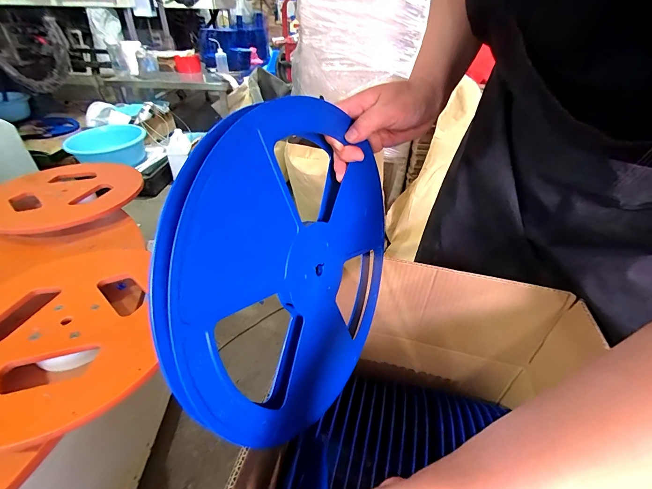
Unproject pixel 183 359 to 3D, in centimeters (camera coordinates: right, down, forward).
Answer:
(-9.2, 7.5, 20.5)

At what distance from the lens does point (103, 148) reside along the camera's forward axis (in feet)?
4.888

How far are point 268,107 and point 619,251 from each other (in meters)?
0.399

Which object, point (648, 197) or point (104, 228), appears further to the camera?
point (104, 228)

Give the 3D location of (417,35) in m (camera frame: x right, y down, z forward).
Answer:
(0.306, -0.700, 1.058)

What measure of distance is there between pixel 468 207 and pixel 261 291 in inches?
14.87

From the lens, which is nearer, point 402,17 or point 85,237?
point 85,237

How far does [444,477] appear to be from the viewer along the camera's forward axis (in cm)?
19.7

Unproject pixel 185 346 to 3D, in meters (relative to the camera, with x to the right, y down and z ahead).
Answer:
(-0.091, 0.066, 0.205)

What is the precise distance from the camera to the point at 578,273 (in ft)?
1.232

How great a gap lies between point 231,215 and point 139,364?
0.221 metres

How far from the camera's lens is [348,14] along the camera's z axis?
1.053 meters

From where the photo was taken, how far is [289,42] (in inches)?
51.31

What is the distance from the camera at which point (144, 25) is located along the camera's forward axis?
2.073 metres

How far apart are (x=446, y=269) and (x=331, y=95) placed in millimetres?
890

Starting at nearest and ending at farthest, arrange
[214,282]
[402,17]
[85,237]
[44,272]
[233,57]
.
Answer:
[214,282]
[44,272]
[85,237]
[402,17]
[233,57]

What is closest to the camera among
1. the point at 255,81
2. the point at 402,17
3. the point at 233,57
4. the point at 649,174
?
the point at 649,174

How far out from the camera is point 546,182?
41.2 cm

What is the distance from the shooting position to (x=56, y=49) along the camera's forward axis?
5.101 feet

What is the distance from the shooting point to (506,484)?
0.579ft

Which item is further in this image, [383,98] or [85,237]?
[85,237]

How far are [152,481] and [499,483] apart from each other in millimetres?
795

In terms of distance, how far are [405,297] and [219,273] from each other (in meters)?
0.375
